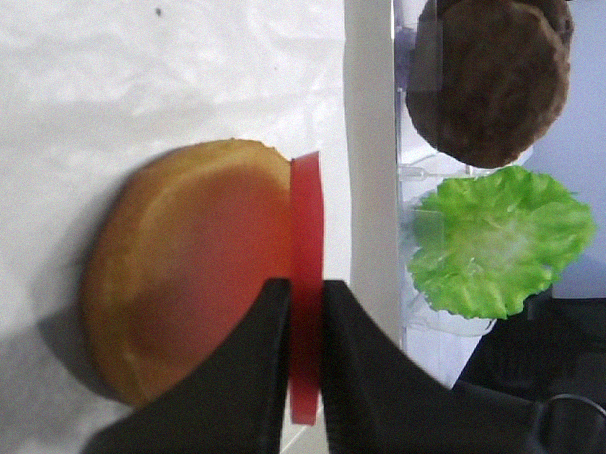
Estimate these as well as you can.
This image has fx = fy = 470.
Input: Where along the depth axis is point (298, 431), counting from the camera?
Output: In this image, the depth of point (298, 431) is roughly 23.5 centimetres.
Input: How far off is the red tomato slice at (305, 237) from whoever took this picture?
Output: The red tomato slice at (305, 237) sits 10.6 centimetres from the camera.
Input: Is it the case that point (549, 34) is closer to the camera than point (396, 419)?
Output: no
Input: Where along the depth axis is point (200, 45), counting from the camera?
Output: Measured from the camera, point (200, 45) is 15.7 centimetres away.
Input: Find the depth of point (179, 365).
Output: In camera coordinates, point (179, 365) has a depth of 14.4 centimetres.
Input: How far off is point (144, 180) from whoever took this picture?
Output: The image puts point (144, 180) at a depth of 13.6 centimetres.
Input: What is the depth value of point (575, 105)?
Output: The z-distance from the camera to point (575, 105) is 173.9 centimetres.
